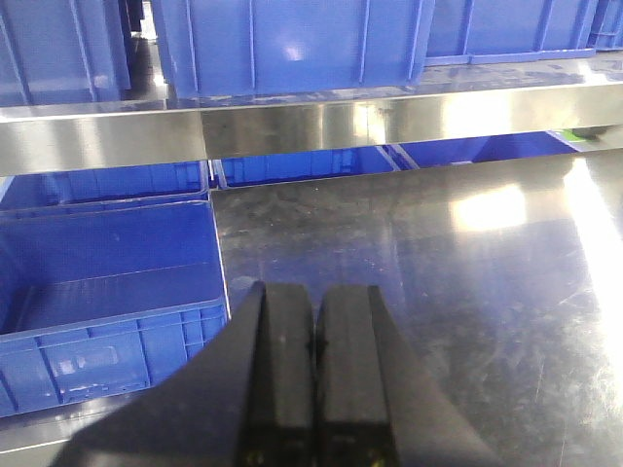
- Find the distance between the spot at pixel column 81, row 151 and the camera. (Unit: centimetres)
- approximately 46 centimetres
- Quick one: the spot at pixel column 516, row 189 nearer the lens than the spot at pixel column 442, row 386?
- nope
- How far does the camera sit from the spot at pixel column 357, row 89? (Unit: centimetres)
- approximately 57 centimetres
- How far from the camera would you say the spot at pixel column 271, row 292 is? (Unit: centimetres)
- approximately 11 centimetres
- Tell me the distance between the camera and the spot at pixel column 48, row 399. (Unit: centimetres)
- approximately 78 centimetres
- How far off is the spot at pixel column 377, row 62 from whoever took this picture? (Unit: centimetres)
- approximately 58 centimetres
